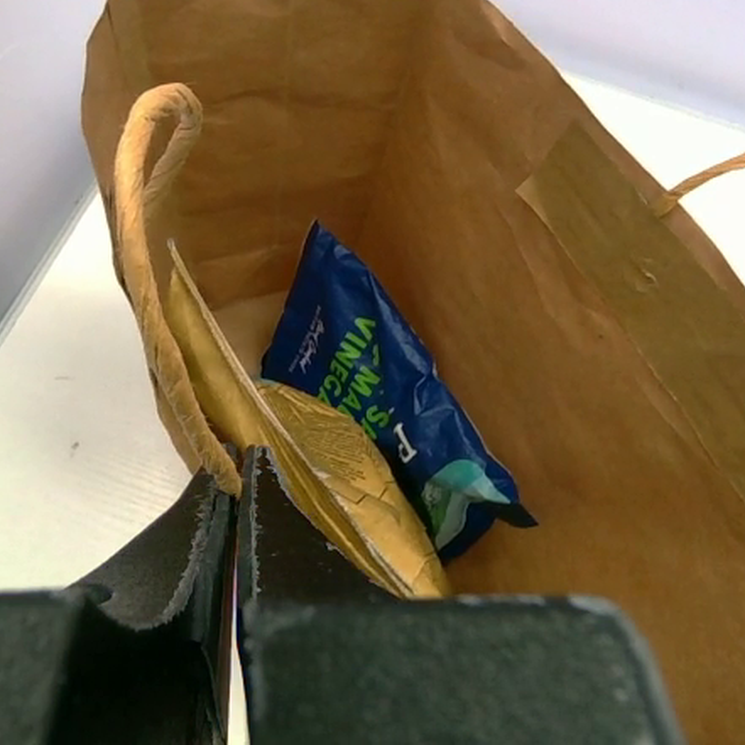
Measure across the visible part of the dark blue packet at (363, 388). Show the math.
Physical span ≈ 17.1 cm
Endpoints: (291, 288), (474, 541)
Span in pixels = √((474 − 291)² + (541 − 288)²) = 312 px
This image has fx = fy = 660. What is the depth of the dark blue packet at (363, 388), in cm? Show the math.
Depth = focal length × physical span / span in pixels = 660 × 17.1 / 312 = 36.2 cm
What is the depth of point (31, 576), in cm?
38.6
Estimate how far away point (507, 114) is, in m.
0.255
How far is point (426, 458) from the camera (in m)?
0.332
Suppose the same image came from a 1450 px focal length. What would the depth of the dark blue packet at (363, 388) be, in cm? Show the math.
Depth = focal length × physical span / span in pixels = 1450 × 17.1 / 312 = 79.5 cm
